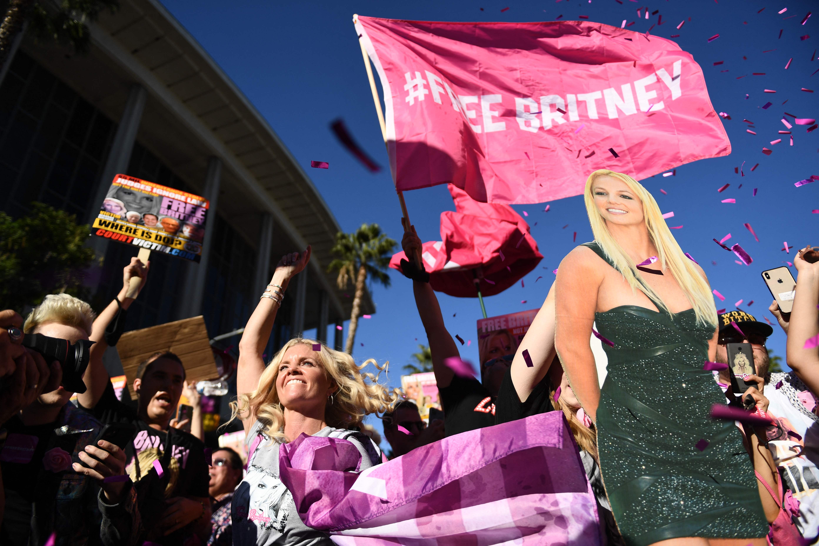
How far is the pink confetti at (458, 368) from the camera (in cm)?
255.5
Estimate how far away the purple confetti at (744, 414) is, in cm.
171.2
